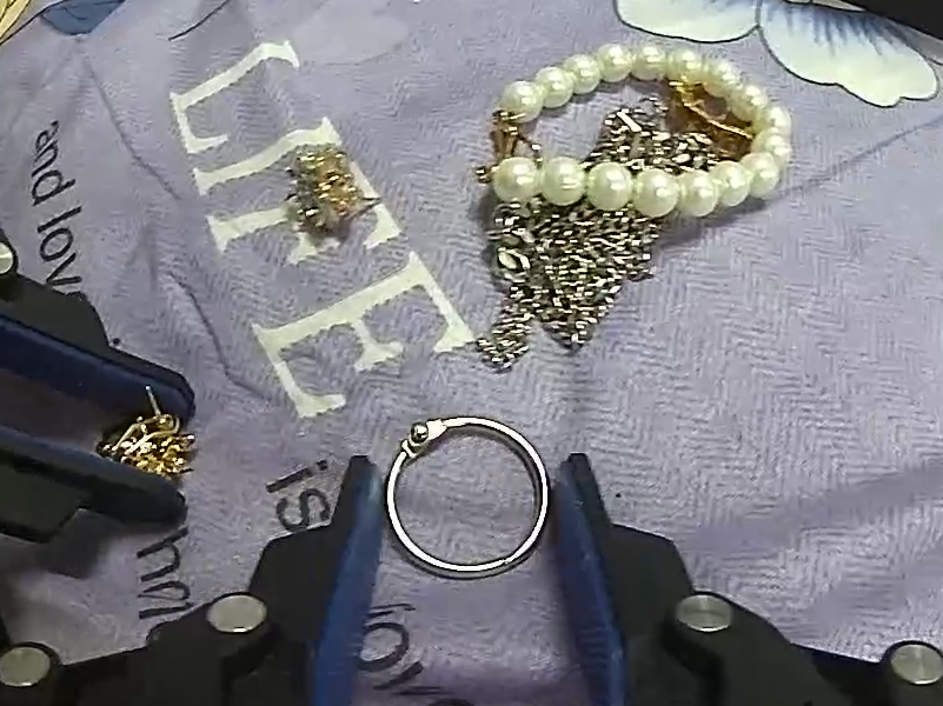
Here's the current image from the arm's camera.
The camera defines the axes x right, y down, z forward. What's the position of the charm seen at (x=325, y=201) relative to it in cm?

-2.9, -1.9, 15.3

